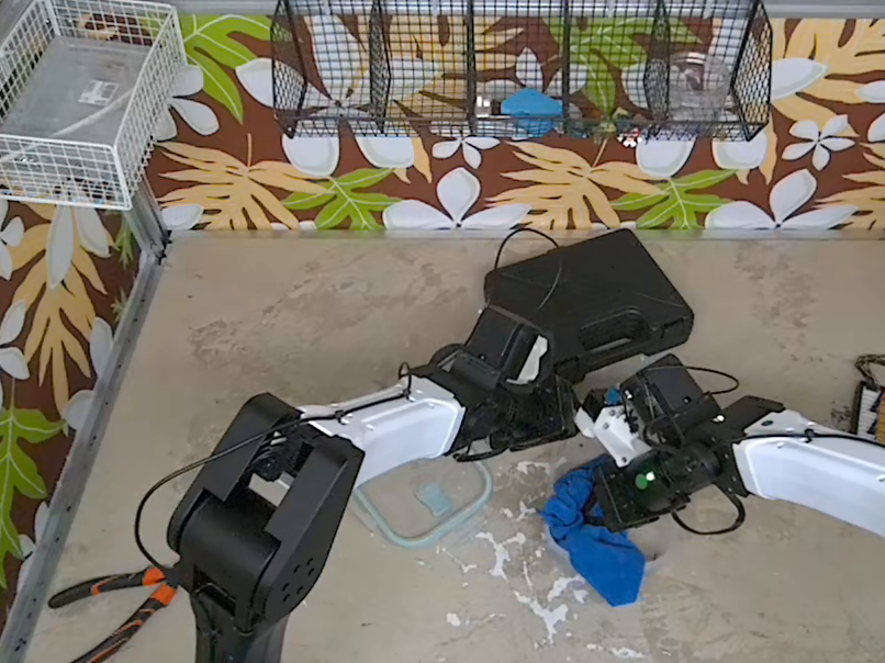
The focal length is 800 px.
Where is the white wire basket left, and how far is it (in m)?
(71, 97), 0.870 m
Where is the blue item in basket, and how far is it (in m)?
(533, 111), 0.956 m
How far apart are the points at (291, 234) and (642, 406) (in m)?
0.72
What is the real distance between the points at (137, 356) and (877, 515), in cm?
93.3
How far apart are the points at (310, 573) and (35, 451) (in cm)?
59.0
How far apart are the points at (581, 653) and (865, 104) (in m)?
0.80
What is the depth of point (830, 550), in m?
0.93
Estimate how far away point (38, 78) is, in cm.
89.0
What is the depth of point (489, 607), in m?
0.88
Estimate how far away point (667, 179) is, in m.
1.19
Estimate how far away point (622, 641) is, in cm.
85.6
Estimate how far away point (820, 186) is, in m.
1.20
